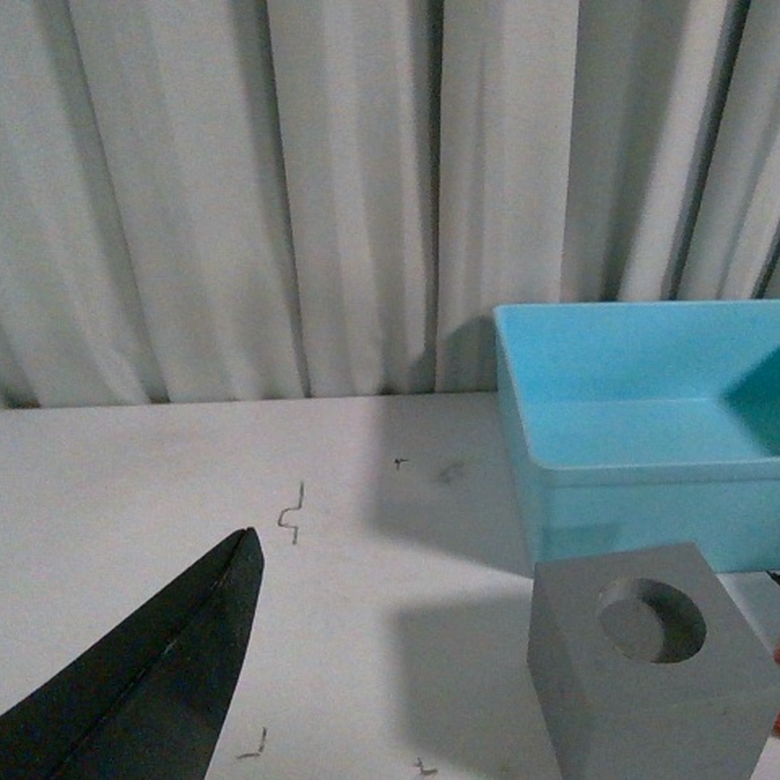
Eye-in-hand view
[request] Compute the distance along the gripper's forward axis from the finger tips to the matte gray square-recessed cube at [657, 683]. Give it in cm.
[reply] 10.1 centimeters
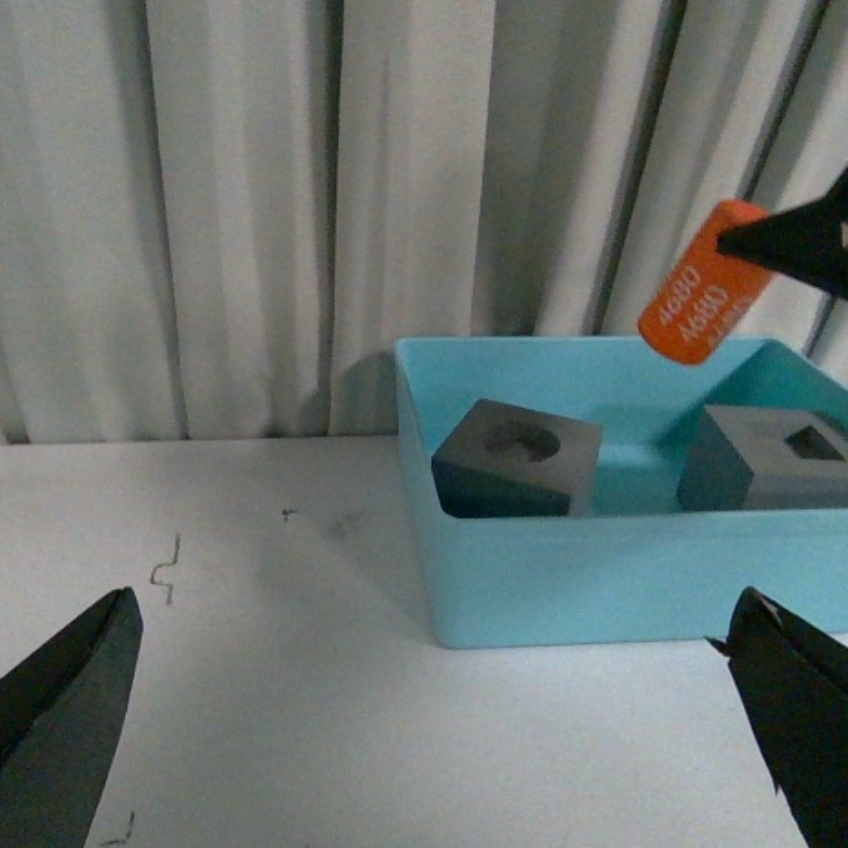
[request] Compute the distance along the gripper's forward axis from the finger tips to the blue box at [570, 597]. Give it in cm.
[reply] 23.2 centimeters
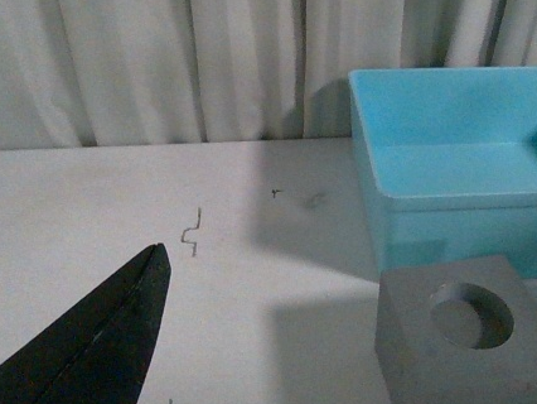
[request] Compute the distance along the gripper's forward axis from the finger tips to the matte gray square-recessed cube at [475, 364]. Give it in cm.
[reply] 10.1 centimeters
